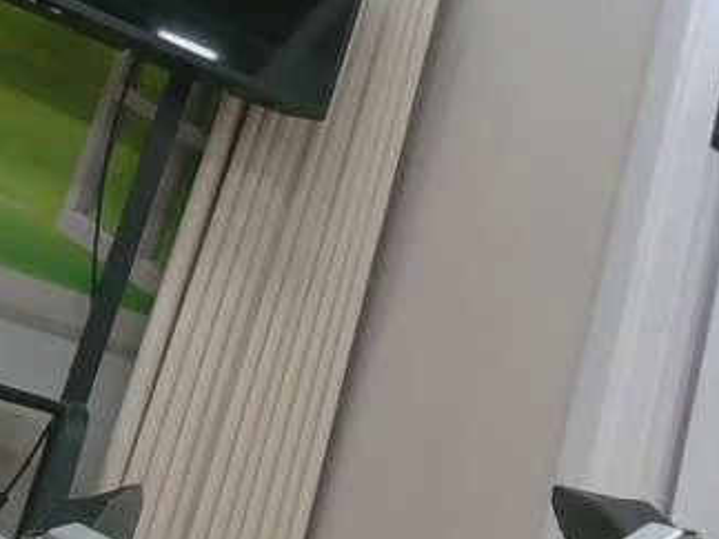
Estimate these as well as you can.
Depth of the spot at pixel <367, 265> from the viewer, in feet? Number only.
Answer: 5.3
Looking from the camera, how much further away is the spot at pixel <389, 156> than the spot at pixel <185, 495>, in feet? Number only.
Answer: 0.8
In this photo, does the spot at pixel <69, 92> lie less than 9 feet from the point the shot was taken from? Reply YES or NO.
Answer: YES
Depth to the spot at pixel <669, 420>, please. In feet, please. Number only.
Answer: 3.5
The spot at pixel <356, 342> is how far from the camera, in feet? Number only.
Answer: 5.3
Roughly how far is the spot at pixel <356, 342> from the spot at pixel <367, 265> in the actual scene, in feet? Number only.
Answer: 0.5
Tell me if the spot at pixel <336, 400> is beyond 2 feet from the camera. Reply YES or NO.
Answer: YES
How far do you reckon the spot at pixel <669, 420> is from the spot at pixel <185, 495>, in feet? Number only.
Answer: 2.5
